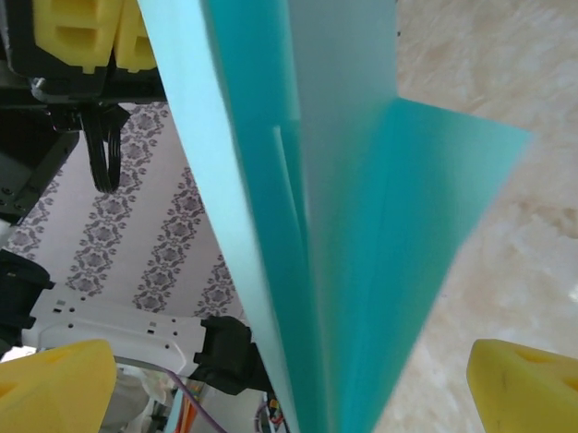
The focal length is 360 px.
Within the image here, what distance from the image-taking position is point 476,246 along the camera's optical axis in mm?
314

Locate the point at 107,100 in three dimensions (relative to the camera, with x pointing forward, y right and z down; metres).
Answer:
(0.124, -0.062, -0.040)

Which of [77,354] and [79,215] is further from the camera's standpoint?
[79,215]

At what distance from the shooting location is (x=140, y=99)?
5.14 inches

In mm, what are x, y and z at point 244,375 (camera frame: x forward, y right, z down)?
(460, -57, 203)

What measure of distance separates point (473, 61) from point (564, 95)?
0.142m

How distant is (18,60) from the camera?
0.296 ft

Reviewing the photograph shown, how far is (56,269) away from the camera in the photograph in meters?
0.705

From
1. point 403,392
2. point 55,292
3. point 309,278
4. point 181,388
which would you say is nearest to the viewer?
point 309,278

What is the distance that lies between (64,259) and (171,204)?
23.4 centimetres

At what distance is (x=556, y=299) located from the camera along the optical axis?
0.792ft

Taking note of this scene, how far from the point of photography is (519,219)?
287 mm

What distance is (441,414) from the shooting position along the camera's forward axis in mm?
287

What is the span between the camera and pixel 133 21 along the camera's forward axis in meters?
0.094

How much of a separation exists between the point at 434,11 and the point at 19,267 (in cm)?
63.7

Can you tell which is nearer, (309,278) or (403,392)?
(309,278)

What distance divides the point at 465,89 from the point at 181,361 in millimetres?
456

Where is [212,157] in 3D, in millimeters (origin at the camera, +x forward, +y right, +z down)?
(62, -13, -10)

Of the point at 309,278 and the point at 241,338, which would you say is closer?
the point at 309,278

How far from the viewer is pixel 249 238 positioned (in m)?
0.061

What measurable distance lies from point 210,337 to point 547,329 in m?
0.359

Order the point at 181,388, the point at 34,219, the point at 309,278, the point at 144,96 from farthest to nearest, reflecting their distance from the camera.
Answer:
the point at 34,219 → the point at 181,388 → the point at 144,96 → the point at 309,278

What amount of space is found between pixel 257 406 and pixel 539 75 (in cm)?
57.8
